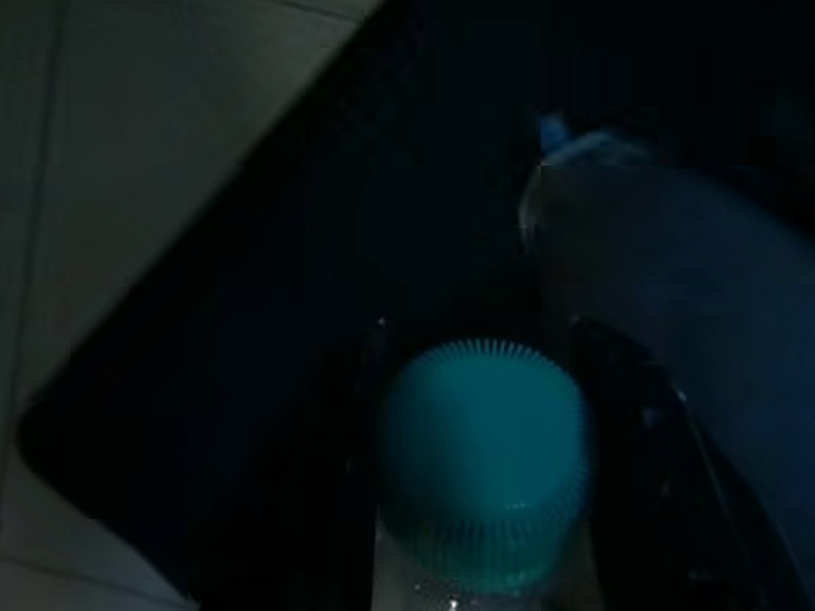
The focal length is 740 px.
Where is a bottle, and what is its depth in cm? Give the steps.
Location: (473, 392)
Edges: (379, 518), (582, 518)
Apparent span = 582 - 379 = 203 px
Actual span ≈ 2.4 cm
Depth = focal length * actual span / apparent span = 740 * 2.4 / 203 = 8.7 cm
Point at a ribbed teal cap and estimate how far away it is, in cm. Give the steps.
Location: (482, 433)
Edges: (484, 341), (484, 591)
Apparent span = 591 - 341 = 250 px
Actual span ≈ 2.9 cm
Depth = focal length * actual span / apparent span = 740 * 2.9 / 250 = 8.6 cm
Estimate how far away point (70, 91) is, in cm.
63.3
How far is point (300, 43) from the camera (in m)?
0.603
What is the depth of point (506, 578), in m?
0.083
